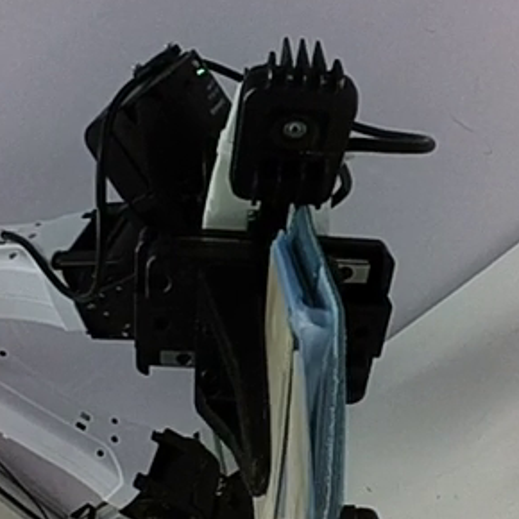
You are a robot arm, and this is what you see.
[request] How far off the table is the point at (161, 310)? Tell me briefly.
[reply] The point at (161, 310) is 33.9 centimeters above the table.
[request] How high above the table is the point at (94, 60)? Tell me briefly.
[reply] The point at (94, 60) is 43.5 centimeters above the table.
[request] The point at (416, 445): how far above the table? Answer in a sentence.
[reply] Measured up from the table, the point at (416, 445) is at 0.0 centimeters.
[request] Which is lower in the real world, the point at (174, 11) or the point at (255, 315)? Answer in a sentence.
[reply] Of the point at (174, 11) and the point at (255, 315), the point at (255, 315) is lower.
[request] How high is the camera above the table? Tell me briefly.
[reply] The lens's height over the table is 42.6 centimeters.
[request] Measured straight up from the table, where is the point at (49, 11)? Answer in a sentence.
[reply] Relative to the table, the height of the point at (49, 11) is 50.2 centimeters.
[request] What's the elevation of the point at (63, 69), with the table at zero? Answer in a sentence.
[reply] Relative to the table, the height of the point at (63, 69) is 44.8 centimeters.
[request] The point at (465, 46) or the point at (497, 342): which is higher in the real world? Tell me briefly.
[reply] The one that's higher is the point at (465, 46).
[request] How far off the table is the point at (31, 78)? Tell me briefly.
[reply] The point at (31, 78) is 46.1 centimeters above the table.
